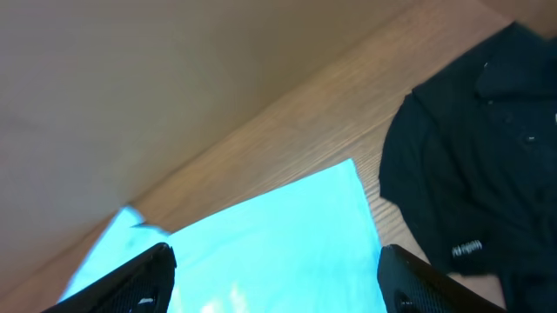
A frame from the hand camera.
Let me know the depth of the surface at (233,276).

20 in

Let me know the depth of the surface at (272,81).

21 in

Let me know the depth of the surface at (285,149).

22 in

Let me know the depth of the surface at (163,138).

20 in

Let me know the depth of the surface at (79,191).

20 in

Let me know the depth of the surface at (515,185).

16 in

